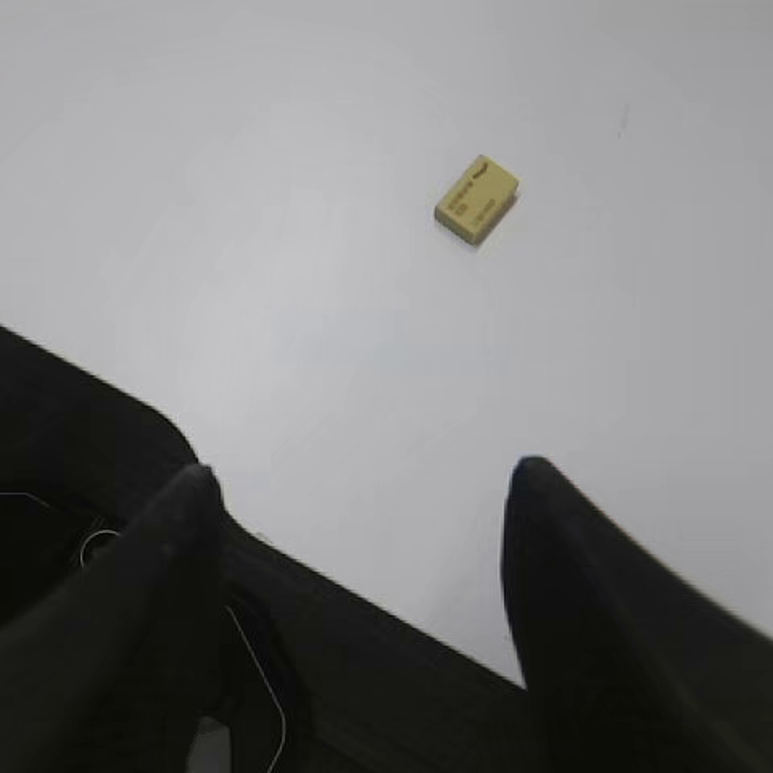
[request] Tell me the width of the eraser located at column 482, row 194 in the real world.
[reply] approx. 0.9 inches
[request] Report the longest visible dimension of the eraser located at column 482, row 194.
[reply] approx. 1.4 inches
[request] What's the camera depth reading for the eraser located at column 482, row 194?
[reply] approx. 13.0 inches
